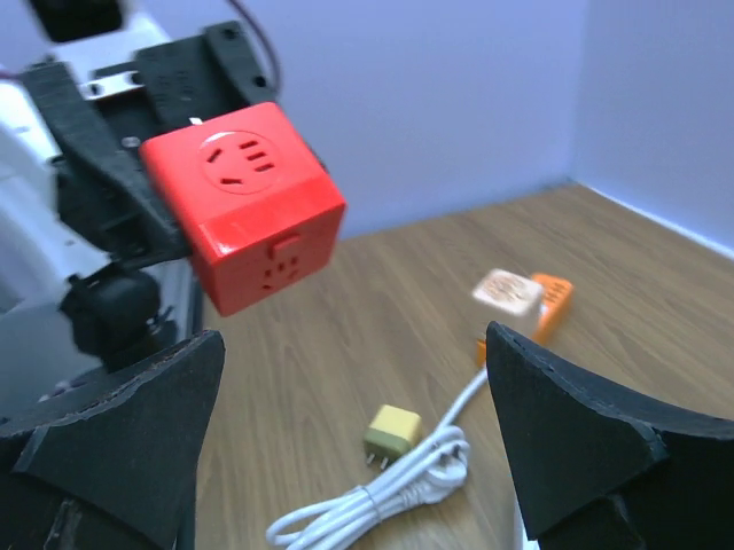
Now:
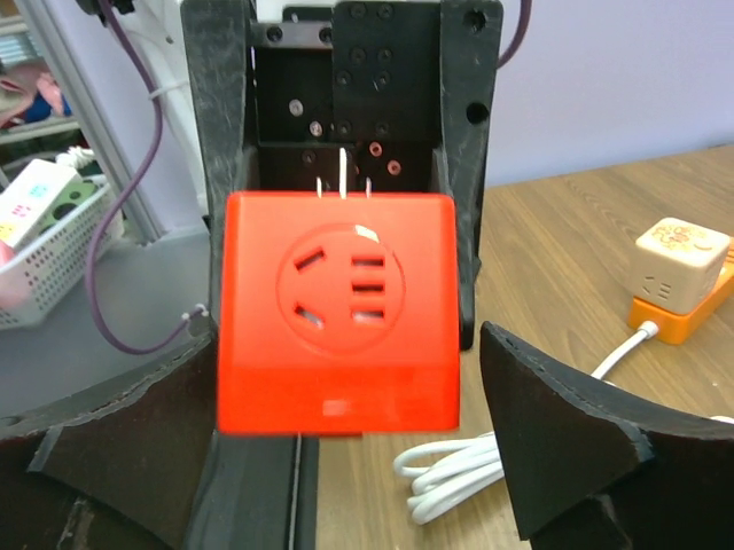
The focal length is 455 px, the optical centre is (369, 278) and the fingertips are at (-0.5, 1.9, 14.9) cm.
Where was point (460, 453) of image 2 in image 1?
[328, 513]
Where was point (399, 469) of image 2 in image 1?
[273, 538]
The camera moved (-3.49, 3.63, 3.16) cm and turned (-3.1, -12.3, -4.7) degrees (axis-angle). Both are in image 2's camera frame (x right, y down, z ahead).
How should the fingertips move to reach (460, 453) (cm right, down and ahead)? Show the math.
In image 1: (328, 513)
Lens distortion: small
Without the rotation = (328, 513) rotated by (3.1, 12.3, 4.7) degrees = (408, 482)
Parallax in x = 408 − 460 = -52 px
Pixels from centre = 408 − 369 = 39 px
Depth = (focal length × move right − pixels from centre × move ahead) / parallax = (455 × (-3.49) − 39 × 3.16) / (-52) = (-1587.95 − 123.24) / (-52) = -1711.19 / (-52) = 32.9 cm
Right of the camera ≈ 6.7 cm
Down from the camera ≈ 12.8 cm
Offset = (right, down, depth) − fingertips = (6.7, 12.8, 32.9) − (-0.5, 1.9, 14.9) = (7.2, 10.9, 18.0) cm
If I closed now, would that point be between the fingertips? no
